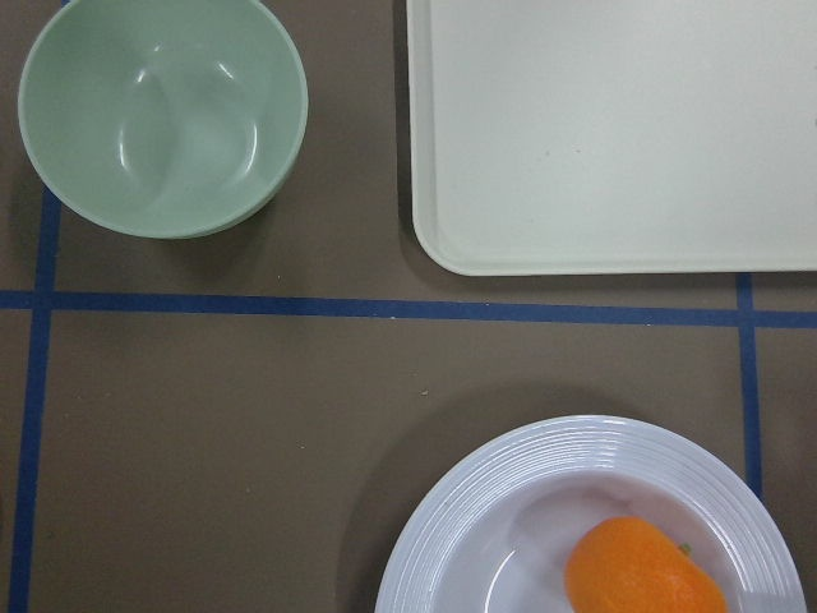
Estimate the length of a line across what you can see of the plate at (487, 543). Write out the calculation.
Real size ≈ 18.4 cm
Edges: (414, 514), (767, 514)
Size in the image = 767 - 414 = 353 px
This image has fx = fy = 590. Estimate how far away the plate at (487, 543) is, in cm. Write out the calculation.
Depth = focal length · real size / size in the image = 590 · 18.4 / 353 = 30.8 cm
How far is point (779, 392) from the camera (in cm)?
34.9
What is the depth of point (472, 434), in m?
0.33
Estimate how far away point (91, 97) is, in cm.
30.7
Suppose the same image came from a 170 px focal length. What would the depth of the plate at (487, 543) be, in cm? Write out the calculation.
Depth = focal length · real size / size in the image = 170 · 18.4 / 353 = 8.9 cm
